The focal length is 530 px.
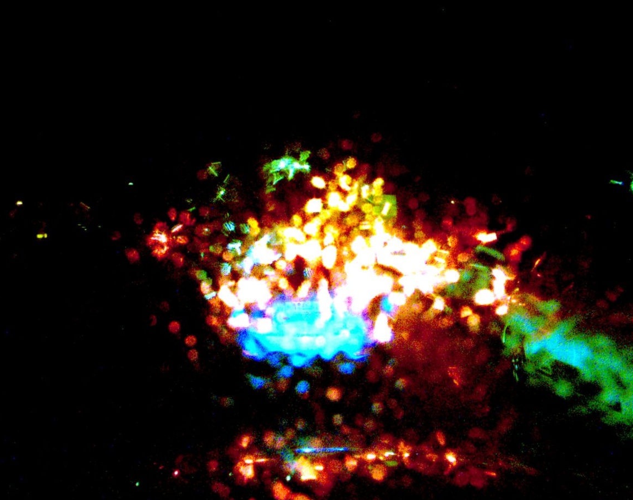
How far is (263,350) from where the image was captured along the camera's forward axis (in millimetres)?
5774

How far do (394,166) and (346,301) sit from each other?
4480 centimetres

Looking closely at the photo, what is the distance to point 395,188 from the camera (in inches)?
1954

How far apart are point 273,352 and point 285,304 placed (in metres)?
0.52

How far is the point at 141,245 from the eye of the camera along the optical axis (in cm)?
3189

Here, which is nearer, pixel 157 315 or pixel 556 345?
pixel 556 345

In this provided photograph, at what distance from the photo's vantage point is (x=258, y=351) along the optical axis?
5783mm

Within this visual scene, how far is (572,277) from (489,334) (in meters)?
5.46

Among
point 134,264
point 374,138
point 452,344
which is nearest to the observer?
point 452,344

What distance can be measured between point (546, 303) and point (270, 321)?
8.98ft

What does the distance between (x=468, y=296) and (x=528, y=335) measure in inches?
180

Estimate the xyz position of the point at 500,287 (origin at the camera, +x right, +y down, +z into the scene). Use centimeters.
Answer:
(337, 68, 965)

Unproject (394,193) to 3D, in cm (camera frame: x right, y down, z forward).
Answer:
(729, -527, 4970)

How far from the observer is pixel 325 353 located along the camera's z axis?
18.4ft

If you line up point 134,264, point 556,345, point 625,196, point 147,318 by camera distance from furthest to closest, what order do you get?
1. point 134,264
2. point 147,318
3. point 556,345
4. point 625,196

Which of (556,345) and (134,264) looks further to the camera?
(134,264)

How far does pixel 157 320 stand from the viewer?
1111cm

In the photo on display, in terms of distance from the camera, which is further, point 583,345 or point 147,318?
point 147,318

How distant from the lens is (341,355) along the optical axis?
5.61 metres

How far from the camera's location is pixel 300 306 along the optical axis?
5.73 metres

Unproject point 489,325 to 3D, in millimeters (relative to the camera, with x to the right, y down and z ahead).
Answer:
(3195, 1371, 9746)

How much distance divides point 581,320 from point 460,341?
4514mm

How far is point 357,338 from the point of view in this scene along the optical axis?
18.8 ft
